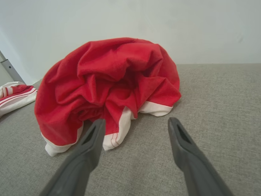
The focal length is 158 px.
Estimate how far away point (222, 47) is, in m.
0.435
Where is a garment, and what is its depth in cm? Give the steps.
Position in the image: (109, 78)
Opposite edges: (41, 133), (166, 52)
Apparent size = sqrt((166 - 41)^2 + (133 - 52)^2) = 149 px
Real size ≈ 17.6 cm
Distance = focal length * real size / apparent size = 158 * 17.6 / 149 = 18.7 cm
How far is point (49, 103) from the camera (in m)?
0.168
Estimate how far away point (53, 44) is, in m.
0.720
